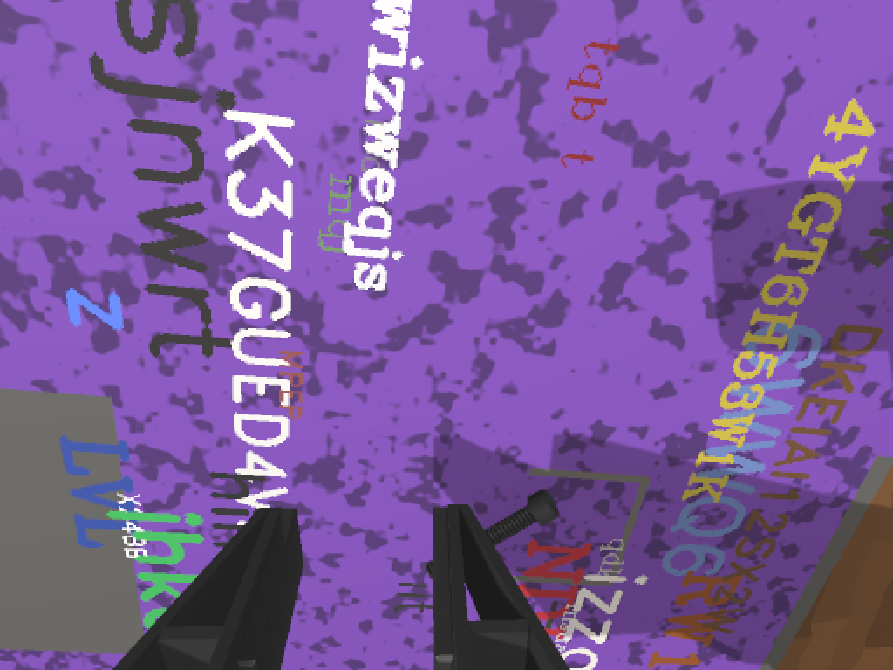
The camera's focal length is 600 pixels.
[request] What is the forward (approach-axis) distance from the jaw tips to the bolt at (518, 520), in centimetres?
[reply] 3.7
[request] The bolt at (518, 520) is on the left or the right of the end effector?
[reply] right
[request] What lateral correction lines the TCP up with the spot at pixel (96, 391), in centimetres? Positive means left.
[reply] 6.3
